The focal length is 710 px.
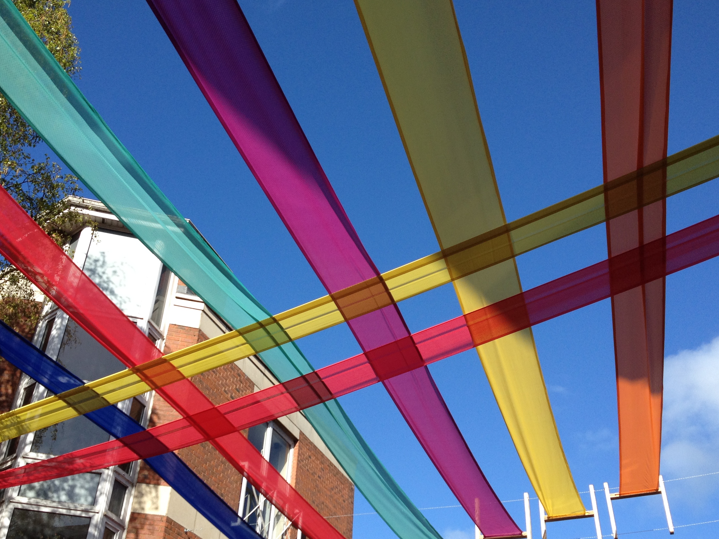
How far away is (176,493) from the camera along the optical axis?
8.37m

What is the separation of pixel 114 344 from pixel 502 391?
2789mm

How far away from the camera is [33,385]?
844cm

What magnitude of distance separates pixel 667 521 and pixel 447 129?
4.50 meters

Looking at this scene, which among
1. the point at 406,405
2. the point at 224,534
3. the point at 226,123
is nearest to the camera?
the point at 226,123

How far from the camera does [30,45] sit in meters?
3.60

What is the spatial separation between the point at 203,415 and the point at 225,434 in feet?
1.14

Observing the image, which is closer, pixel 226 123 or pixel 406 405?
pixel 226 123

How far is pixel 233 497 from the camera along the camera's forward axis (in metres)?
9.57

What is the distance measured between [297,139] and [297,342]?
82.3 inches

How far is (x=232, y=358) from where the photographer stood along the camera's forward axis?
4.69 m

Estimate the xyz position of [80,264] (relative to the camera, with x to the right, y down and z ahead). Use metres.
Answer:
(-3.72, -0.07, 9.53)

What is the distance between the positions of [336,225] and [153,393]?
583 cm

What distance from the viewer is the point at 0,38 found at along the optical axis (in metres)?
3.53

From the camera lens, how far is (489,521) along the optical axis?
653 centimetres

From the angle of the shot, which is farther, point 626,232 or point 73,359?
point 73,359

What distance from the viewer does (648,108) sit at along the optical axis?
358cm

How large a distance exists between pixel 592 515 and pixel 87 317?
4.62 metres

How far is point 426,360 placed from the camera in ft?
15.9

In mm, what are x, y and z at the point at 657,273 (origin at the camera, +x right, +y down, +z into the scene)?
(1885, 26, 4426)

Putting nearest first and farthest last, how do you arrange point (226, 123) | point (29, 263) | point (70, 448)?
point (226, 123) → point (29, 263) → point (70, 448)

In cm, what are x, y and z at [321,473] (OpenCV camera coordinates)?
(-65, 348, 1197)
